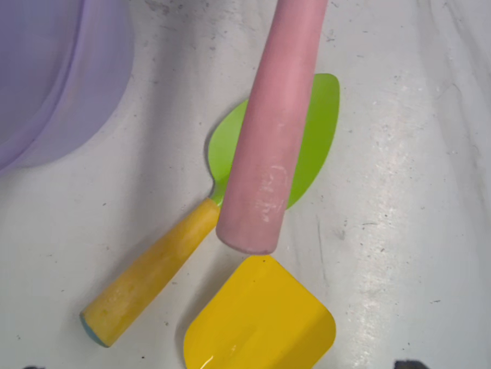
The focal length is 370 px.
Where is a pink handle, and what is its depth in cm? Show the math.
Location: (278, 102)
Endpoints: (249, 97), (306, 111)
Apparent size = √((306 − 249)² + (111 − 97)²) = 59 px
Real size ≈ 2.2 cm
Distance = focal length × real size ÷ apparent size = 370 × 2.2 ÷ 59 = 13.8 cm
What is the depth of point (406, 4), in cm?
27.2
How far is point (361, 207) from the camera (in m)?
0.25
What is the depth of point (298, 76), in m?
0.14
